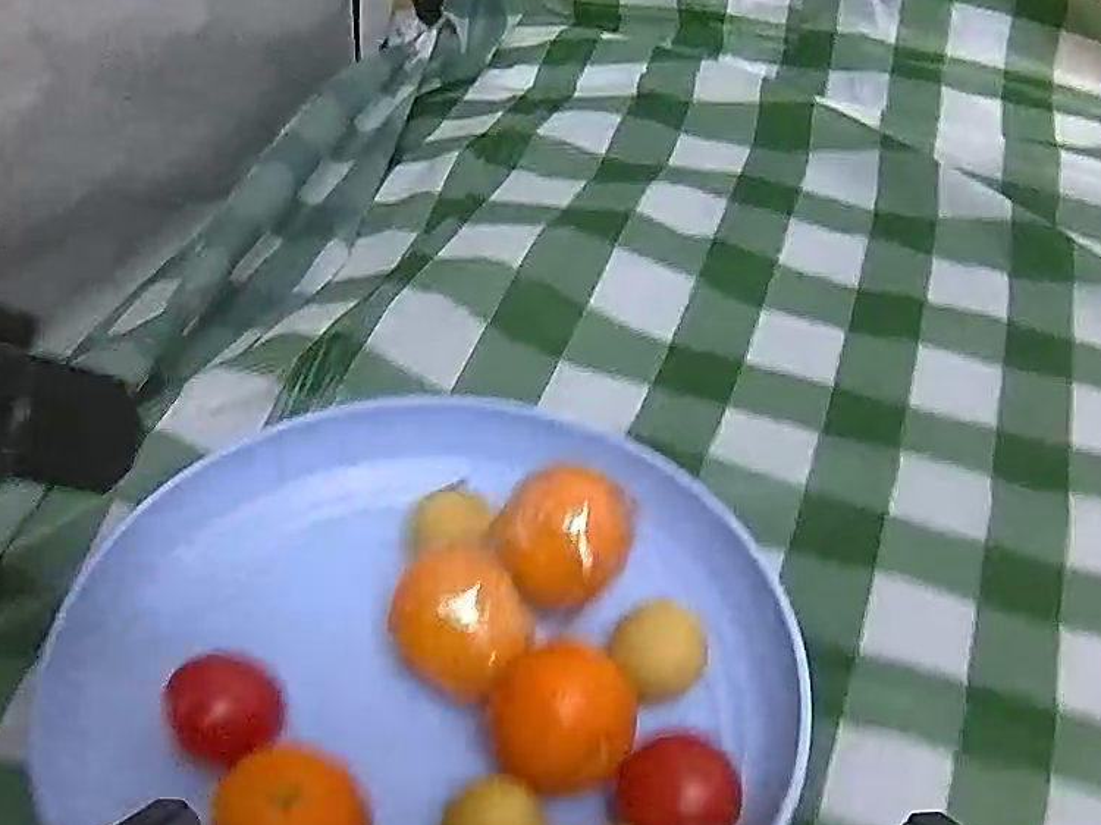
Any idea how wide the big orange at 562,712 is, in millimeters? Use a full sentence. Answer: The big orange at 562,712 is approximately 35 millimeters in width.
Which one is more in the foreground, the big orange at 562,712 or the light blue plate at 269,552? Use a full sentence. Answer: Of the big orange at 562,712 and the light blue plate at 269,552, the shallower in depth is the big orange.
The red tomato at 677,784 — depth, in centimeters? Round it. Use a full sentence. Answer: The distance between the lens and the red tomato at 677,784 is 25 centimeters.
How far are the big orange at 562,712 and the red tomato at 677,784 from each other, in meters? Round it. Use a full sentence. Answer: As the crow flies, the big orange at 562,712 to the red tomato at 677,784 is 0.03 meters.
